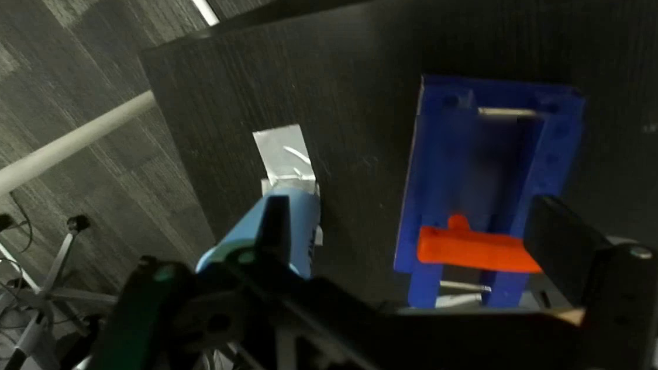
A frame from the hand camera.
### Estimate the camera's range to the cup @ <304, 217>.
0.366 m

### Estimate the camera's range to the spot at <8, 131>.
1.701 m

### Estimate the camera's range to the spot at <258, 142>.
0.427 m

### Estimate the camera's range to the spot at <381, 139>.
0.399 m

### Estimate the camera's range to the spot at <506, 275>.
0.354 m

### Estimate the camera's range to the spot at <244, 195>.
0.463 m

